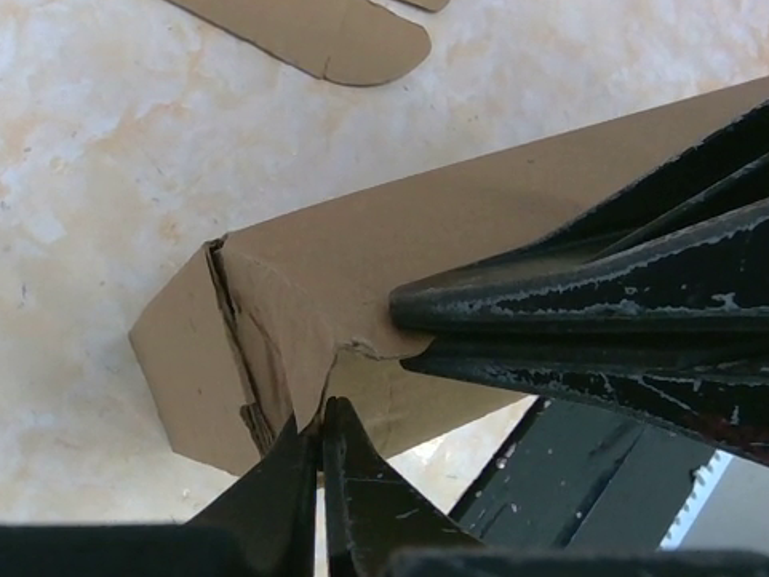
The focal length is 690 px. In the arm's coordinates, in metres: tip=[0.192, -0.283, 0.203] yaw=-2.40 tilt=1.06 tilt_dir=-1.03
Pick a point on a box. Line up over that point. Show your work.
Box: at (264, 333)
Where the gripper would land: (186, 423)
Error right in the image ≈ -0.013 m (measured in the arm's xy plane; from this camera angle, the point appears right of the landing spot)
Error up in the image ≈ 0.017 m
Image right, in the arm's axes = (cos(yaw), sin(yaw)) = (cos(-2.40), sin(-2.40)) = (-0.737, -0.675)
Image up, in the arm's axes = (-sin(yaw), cos(yaw)) = (0.675, -0.737)
Move = error right × image right + error up × image up = -0.013 × (-0.737, -0.675) + 0.017 × (0.675, -0.737) = (0.021, -0.004) m
New position = tip + move = (0.192, -0.283) + (0.021, -0.004) = (0.213, -0.287) m
Distance to move = √(0.021² + (-0.004)²) = 0.021 m
Lined up before the move (within 0.02 m)? 0.021 ≥ 0.02, so no
